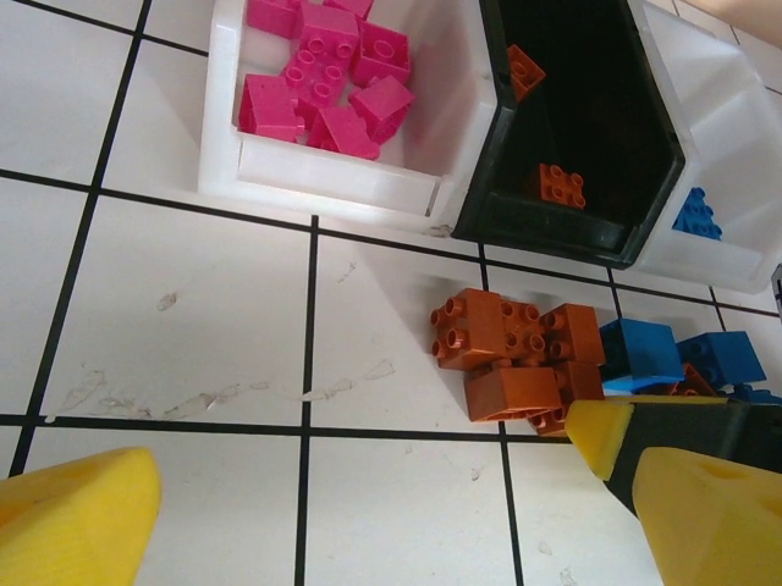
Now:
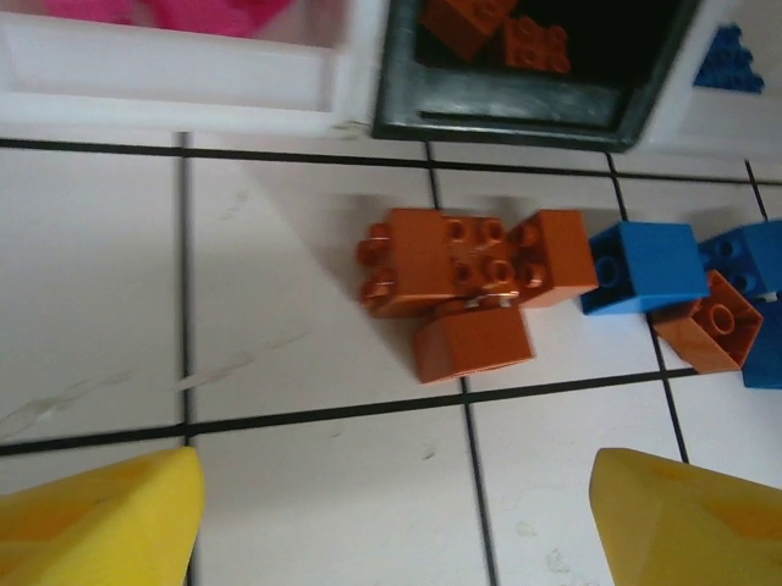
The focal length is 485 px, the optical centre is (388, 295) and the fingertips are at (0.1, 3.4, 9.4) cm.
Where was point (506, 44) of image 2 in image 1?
[541, 182]
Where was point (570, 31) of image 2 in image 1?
[585, 178]
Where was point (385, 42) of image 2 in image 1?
[473, 176]
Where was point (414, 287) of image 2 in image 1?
[480, 345]
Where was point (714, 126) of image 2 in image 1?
[686, 258]
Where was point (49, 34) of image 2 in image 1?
[269, 149]
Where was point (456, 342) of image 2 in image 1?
[508, 387]
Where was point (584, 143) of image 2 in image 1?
[595, 259]
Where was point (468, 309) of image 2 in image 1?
[515, 366]
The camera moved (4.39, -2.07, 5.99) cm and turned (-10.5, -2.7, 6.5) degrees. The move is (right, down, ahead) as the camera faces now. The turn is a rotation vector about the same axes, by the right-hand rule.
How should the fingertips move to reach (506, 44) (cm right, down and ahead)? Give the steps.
Same point in image 1: (541, 182)
Lens distortion: small
With the camera's turn undone = (541, 182) rotated by (10.5, 2.7, -6.5) degrees = (557, 60)
Parallax in x = 557 - 506 = 51 px
Pixels from centre = 557 - 388 = 169 px
Depth = (focal length * move right - pixels from centre * move ahead) / parallax = (485 * 4.39 - 169 * 5.99) / 51 = (2129.15 - 1012.31) / 51 = 1116.84 / 51 = 21.9 cm
Right of the camera = (x - centre x) * depth / focal length = (506 - 388) * 21.9 / 485 = 5.3 cm
Down from the camera = (y - centre y) * depth / focal length = (44 - 295) * 21.9 / 485 = -11.3 cm
From the fingertips = (right, down, depth) - fingertips = (5.3, -11.3, 21.9) - (0.1, 3.4, 9.4) = (5.2, -14.7, 12.5) cm
Between the fingers? no
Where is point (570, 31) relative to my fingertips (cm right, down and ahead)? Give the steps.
Same point in image 1: (585, 178)
Lens distortion: small
With the camera's turn undone = (585, 178) rotated by (10.5, 2.7, -6.5) degrees = (606, 49)
Parallax in x = 606 - 570 = 36 px
Pixels from centre = 606 - 388 = 218 px
Depth = (focal length * move right - pixels from centre * move ahead) / parallax = (485 * 4.39 - 218 * 5.99) / 36 = (2129.15 - 1305.82) / 36 = 823.33 / 36 = 22.9 cm
Right of the camera ~ 8.6 cm
Down from the camera ~ -12.7 cm
From the fingertips = (right, down, depth) - fingertips = (8.6, -12.7, 22.9) - (0.1, 3.4, 9.4) = (8.5, -16.1, 13.5) cm
Between the fingers? no
